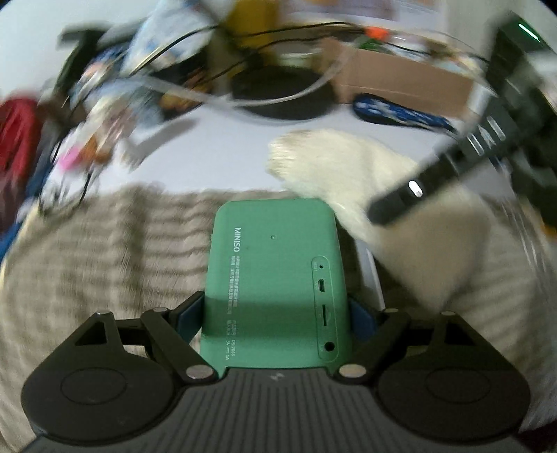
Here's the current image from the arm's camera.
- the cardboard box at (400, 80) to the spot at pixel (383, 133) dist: 11.4 cm
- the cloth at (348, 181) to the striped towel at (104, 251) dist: 21.3 cm
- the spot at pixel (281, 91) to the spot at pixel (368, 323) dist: 32.0 cm
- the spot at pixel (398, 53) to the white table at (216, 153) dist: 32.3 cm
